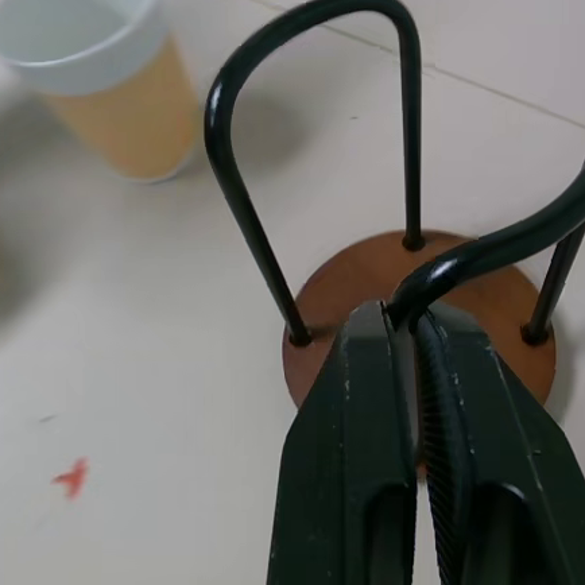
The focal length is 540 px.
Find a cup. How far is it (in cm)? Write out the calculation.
Position in the image: (135, 80)
Endpoints: (59, 115), (162, 12)
Span in pixels = sqrt((162 - 59)^2 + (115 - 12)^2) = 146 px
Actual span: about 6.4 cm
Distance from the camera = focal length * actual span / span in pixels = 540 * 6.4 / 146 = 23.7 cm
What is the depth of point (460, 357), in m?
0.074
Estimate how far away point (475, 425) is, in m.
0.065
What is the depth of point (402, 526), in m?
0.060
